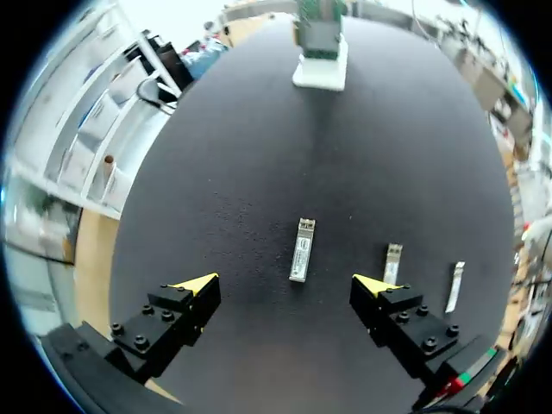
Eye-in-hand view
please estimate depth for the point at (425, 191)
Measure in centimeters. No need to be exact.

16cm

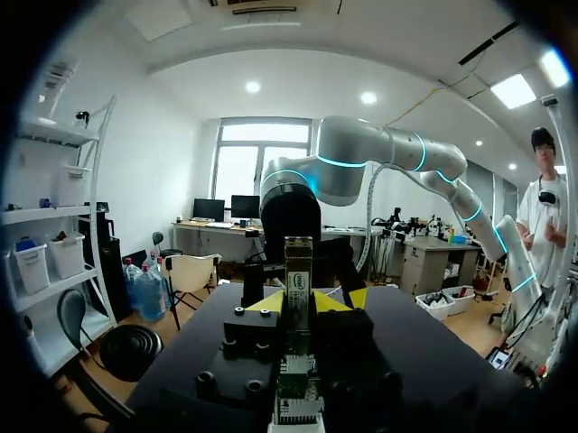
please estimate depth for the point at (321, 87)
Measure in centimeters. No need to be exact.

198cm

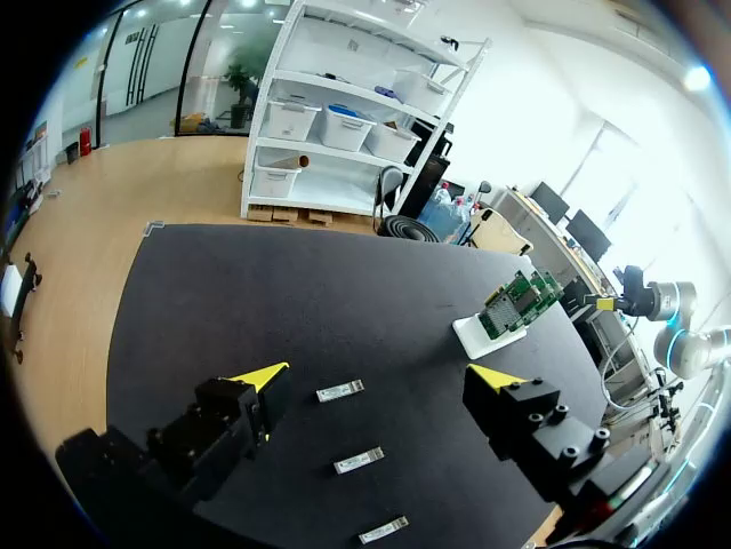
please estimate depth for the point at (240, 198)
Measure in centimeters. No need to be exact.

151cm

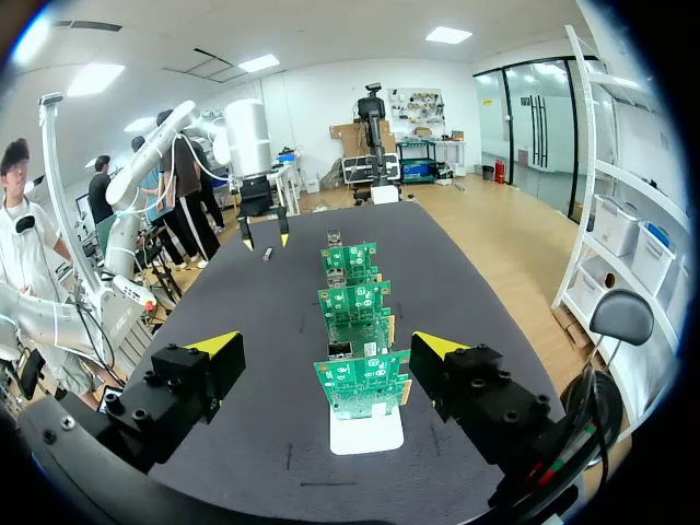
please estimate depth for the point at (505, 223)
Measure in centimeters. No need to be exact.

200cm

